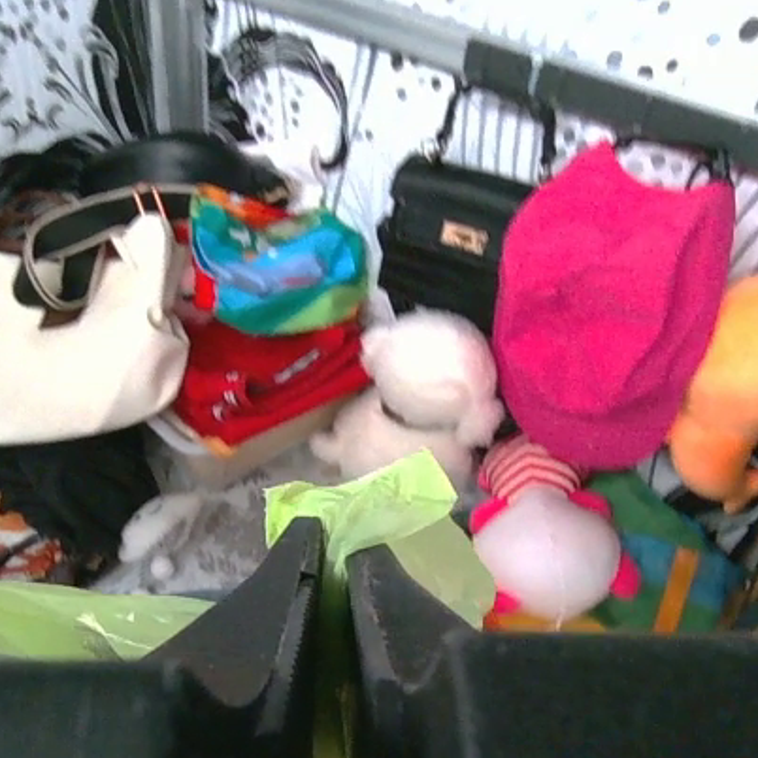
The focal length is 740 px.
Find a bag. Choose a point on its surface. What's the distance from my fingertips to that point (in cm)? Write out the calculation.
Where the fingertips would meet: pixel (330, 529), depth ≈ 14.9 cm
Bag: pixel (2, 372), depth ≈ 72.4 cm
Forward = object depth - fingertip depth = 72.4 - 14.9 = 57.5 cm
Right of the fingertips ≈ -32.5 cm
Down from the fingertips ≈ -8.4 cm
Distance = sqrt(forward^2 + right^2 + down^2) = sqrt(57.5^2 + (-32.5)^2 + (-8.4)^2) = 66.6 cm
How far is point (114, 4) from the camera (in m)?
0.76
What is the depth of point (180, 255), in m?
0.71
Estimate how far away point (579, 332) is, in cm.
52.0
